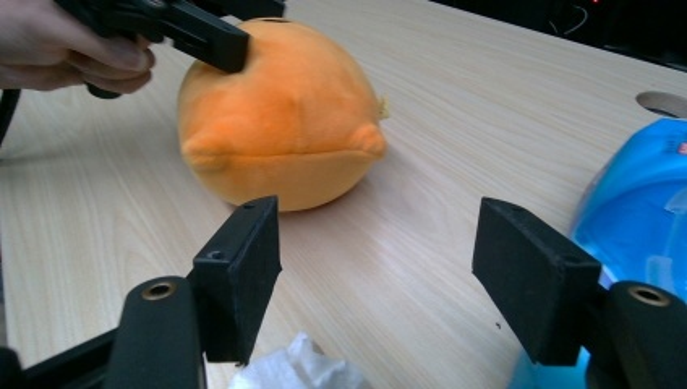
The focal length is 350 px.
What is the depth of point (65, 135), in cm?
33.7
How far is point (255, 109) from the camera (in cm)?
18.4
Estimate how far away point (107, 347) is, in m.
0.061
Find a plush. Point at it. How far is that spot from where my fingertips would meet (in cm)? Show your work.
Where the fingertips would meet: pixel (370, 215), depth ≈ 11.2 cm
Plush: pixel (282, 138), depth ≈ 18.6 cm
Forward = object depth − fingertip depth = 18.6 − 11.2 = 7.4 cm
Right of the fingertips ≈ -4.1 cm
Down from the fingertips ≈ -3.6 cm
Total distance = √(forward² + right² + down²) = √(7.4² + (-4.1)² + (-3.6)²) = 9.2 cm
